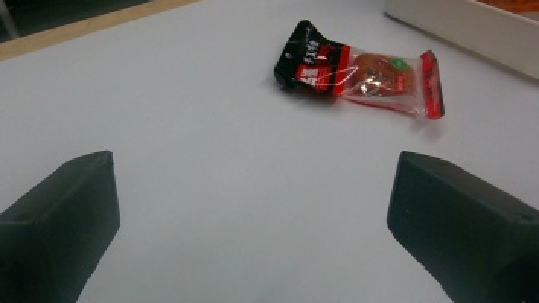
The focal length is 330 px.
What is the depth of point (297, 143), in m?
0.27
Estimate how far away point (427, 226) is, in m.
0.08
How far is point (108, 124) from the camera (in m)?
0.28
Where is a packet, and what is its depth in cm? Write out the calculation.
Location: (358, 69)
Edges: (284, 51), (440, 87)
Span in pixels = sqrt((440 - 284)**2 + (87 - 51)**2) = 160 px
True span ~ 15.1 cm
Depth = focal length * true span / span in pixels = 330 * 15.1 / 160 = 31.1 cm
